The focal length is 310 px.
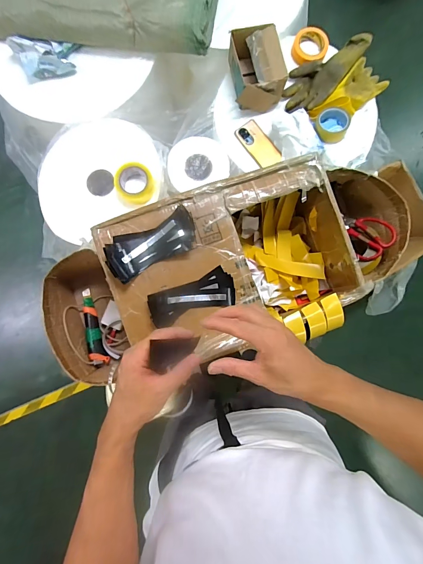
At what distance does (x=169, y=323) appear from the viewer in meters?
0.563

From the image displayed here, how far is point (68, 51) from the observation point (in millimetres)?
930

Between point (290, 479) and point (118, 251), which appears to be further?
point (118, 251)

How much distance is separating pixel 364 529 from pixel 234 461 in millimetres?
160

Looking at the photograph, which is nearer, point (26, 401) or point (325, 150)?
point (325, 150)

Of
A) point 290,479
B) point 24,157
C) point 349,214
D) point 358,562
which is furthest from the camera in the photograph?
point 24,157

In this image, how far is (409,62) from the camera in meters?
1.454

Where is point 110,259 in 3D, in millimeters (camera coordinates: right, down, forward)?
(-174, -39, 523)

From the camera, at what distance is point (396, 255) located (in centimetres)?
65.9

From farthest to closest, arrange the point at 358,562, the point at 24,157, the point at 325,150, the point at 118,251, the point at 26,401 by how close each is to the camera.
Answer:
the point at 26,401 → the point at 24,157 → the point at 325,150 → the point at 118,251 → the point at 358,562

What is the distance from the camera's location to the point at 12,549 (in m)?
1.422

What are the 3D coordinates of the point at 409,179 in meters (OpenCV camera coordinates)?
(0.742, -0.386, 1.148)

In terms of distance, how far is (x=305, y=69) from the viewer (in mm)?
943

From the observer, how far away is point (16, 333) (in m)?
1.408

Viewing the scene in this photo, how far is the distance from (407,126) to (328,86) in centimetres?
85.8

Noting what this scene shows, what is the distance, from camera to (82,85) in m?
0.943

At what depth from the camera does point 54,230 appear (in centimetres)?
91.9

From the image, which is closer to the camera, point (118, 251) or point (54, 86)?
point (118, 251)

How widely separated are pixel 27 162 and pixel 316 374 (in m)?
1.275

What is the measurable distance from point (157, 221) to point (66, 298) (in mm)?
281

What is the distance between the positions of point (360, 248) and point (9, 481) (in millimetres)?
1849

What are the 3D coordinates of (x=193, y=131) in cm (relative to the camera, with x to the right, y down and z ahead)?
(-5.7, -46.6, 94.8)

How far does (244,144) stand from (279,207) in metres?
0.339
